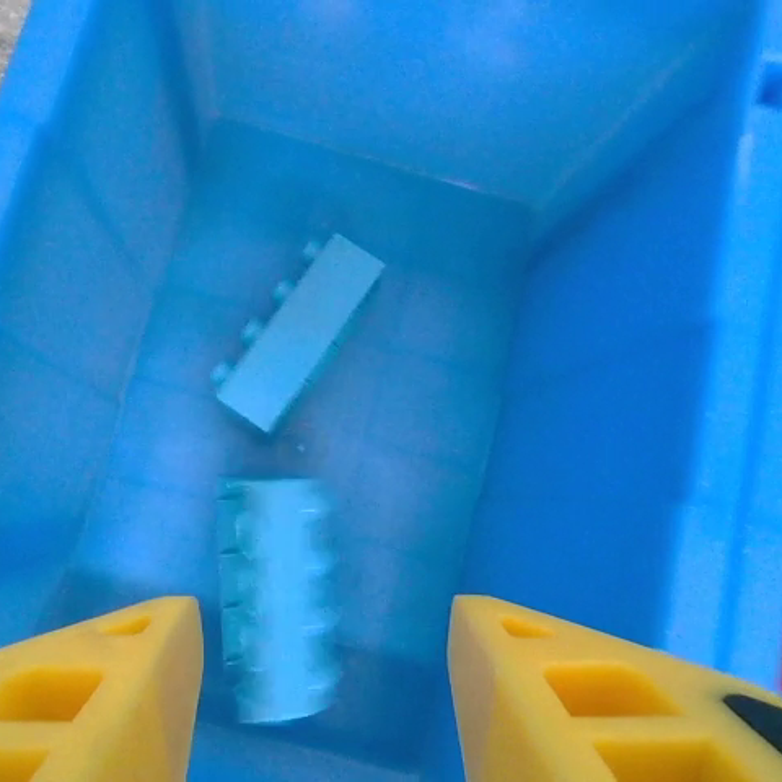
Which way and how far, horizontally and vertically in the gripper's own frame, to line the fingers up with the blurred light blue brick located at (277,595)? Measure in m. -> 0.013 metres to the left, then 0.055 metres down
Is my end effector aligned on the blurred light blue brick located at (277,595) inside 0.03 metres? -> no
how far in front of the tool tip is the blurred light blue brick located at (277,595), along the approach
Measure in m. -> roughly 0.065 metres
